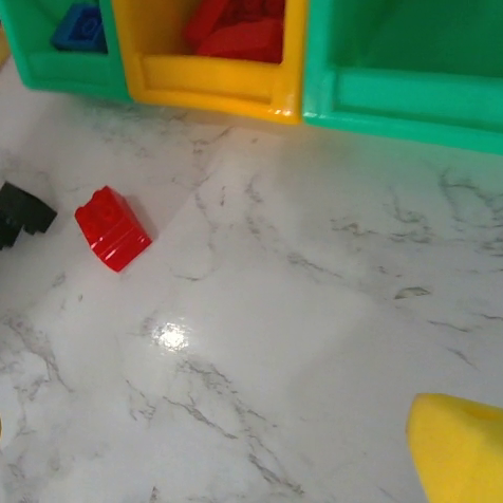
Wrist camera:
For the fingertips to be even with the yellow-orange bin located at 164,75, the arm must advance 8 inches.
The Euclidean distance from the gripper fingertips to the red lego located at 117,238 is 7 inches.
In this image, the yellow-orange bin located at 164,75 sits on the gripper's left.
